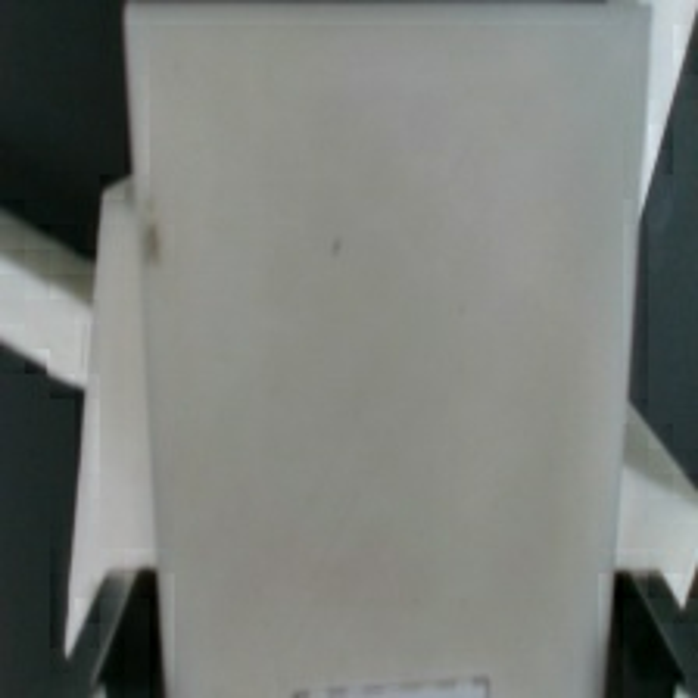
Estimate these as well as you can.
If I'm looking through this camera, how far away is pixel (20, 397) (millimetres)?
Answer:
244
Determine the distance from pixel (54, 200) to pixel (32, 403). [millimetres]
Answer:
58
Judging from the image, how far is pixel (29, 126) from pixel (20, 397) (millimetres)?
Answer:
75
